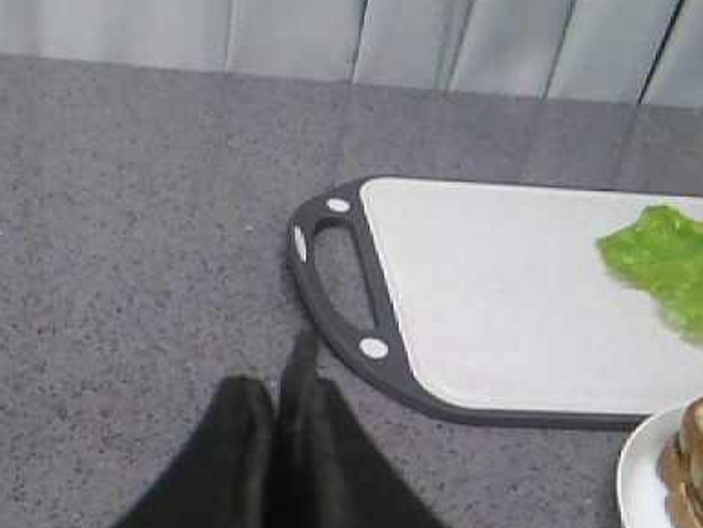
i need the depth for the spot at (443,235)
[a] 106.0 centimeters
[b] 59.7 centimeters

b

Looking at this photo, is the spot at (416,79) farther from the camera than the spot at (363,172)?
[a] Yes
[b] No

a

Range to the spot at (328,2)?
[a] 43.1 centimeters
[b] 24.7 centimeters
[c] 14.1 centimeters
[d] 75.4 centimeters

d

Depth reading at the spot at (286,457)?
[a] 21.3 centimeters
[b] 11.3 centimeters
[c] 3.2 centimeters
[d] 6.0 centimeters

b

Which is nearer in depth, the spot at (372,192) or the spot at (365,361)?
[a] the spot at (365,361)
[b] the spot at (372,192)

a

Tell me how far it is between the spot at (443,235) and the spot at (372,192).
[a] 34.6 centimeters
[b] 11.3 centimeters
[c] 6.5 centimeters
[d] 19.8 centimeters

c

